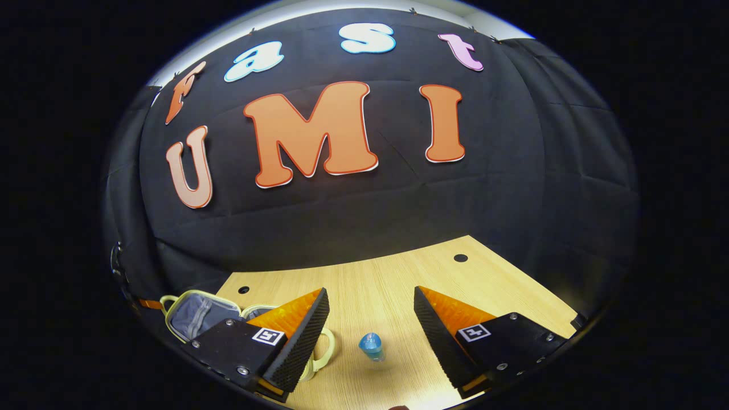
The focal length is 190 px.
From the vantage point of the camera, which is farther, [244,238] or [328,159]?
[244,238]

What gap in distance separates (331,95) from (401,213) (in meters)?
0.460

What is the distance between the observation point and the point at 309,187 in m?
0.503

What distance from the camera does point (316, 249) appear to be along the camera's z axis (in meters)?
0.612

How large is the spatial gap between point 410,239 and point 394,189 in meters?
0.230

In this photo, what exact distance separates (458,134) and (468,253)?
1.559ft

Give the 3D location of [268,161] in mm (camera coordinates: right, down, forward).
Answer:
(-270, -154, 445)

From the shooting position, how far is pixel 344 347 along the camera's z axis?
1.012ft

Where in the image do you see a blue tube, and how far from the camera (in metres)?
[371, 345], 0.215 metres

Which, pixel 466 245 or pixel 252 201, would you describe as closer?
pixel 252 201

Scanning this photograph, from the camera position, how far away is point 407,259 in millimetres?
632

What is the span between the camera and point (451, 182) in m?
0.571

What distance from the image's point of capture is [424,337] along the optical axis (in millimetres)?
304

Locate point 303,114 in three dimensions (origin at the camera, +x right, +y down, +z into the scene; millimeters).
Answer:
(-164, -289, 405)

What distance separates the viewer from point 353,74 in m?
0.378

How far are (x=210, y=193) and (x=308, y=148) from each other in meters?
0.387

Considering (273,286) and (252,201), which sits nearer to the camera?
(252,201)

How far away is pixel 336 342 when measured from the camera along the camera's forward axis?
324mm
